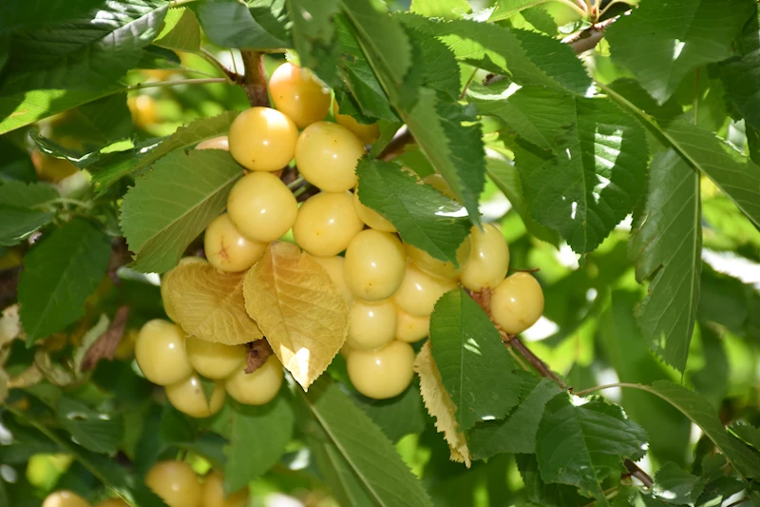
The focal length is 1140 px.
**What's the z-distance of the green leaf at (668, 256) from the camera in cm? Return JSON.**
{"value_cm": 38.0}

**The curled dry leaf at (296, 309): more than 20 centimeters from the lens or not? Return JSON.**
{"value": true}

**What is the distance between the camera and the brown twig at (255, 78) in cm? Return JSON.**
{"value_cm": 36.5}

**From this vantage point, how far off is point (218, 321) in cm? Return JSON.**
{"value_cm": 35.4}

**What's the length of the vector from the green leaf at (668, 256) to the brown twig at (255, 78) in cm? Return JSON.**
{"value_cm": 14.9}

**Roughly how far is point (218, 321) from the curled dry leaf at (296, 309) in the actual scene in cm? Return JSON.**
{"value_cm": 2.6}

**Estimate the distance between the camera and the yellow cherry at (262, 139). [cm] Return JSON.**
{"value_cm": 34.6}

